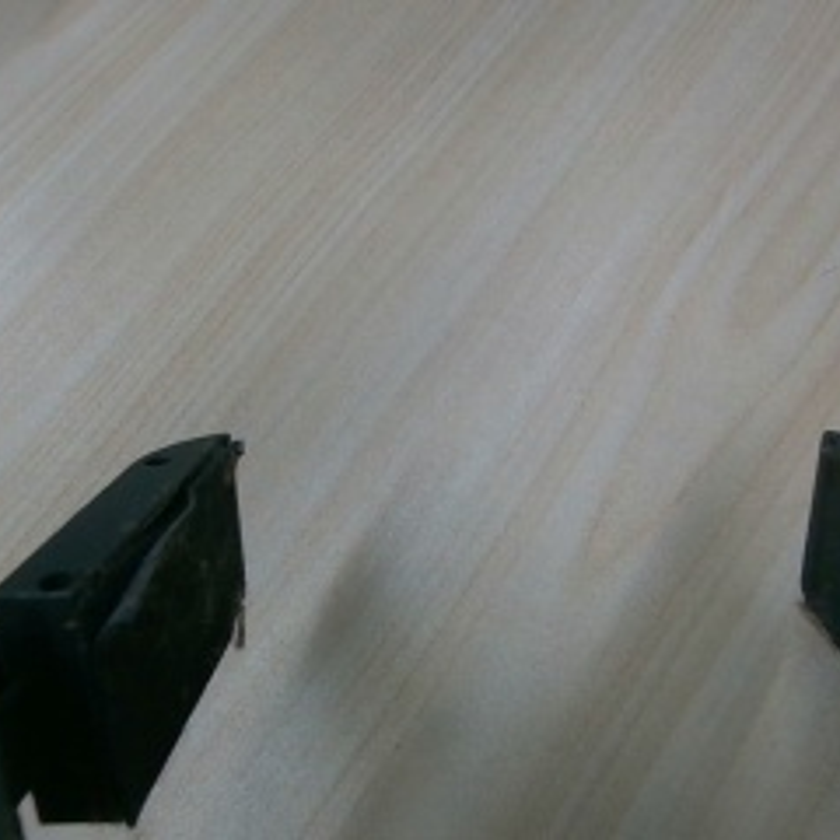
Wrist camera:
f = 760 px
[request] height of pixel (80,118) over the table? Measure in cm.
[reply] 0 centimeters
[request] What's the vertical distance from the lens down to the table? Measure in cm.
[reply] 11 centimeters
